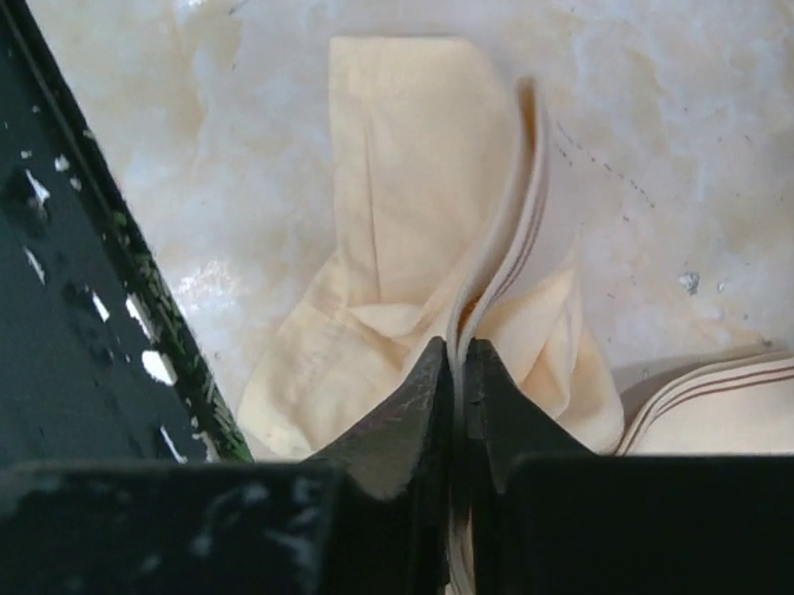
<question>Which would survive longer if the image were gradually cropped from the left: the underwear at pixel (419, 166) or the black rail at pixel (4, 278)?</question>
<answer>The underwear</answer>
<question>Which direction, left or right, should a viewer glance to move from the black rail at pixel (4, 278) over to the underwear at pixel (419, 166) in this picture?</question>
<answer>Right</answer>
